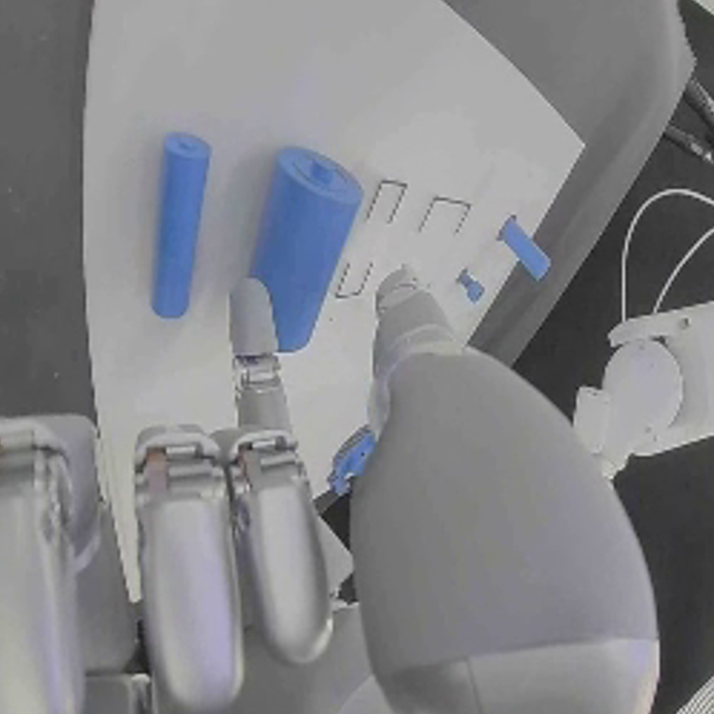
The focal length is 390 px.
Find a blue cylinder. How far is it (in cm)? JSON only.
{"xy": [308, 210], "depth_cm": 12.3}
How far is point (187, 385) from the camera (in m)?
0.178
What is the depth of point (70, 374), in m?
0.133
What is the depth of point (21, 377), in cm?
11.6
